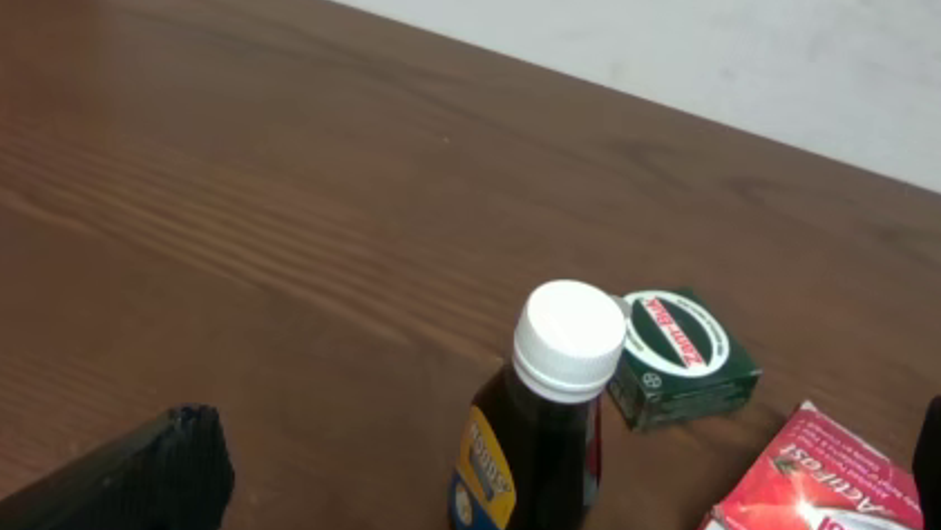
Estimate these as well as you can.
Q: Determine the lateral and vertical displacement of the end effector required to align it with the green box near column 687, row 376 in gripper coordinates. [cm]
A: The sideways and vertical offset from the gripper's axis to the green box near column 687, row 376 is 5.8 centimeters to the right and 14.2 centimeters down.
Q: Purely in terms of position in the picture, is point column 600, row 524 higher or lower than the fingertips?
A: Point column 600, row 524 is lower in the picture.
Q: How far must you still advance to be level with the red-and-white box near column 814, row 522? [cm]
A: 10.6 centimeters along the approach axis.
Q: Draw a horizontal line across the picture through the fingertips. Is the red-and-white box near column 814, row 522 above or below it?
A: The red-and-white box near column 814, row 522 appears below the fingertips in the picture.
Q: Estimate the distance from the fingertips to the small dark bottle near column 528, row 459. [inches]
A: Around 4.8 inches to the small dark bottle near column 528, row 459.
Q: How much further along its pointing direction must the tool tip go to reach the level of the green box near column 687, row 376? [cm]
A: I'd say 17.5 centimeters.
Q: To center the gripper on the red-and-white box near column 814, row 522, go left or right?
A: Right!
